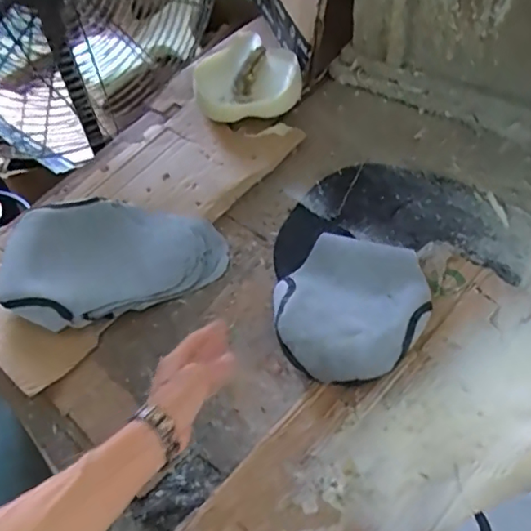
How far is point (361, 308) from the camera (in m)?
0.729
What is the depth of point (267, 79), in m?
1.026
